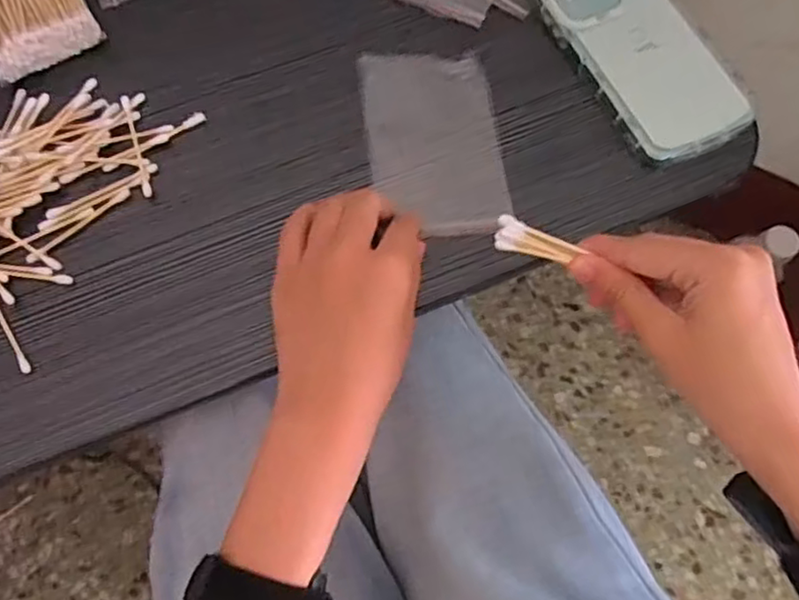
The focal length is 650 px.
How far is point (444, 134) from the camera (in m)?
0.392
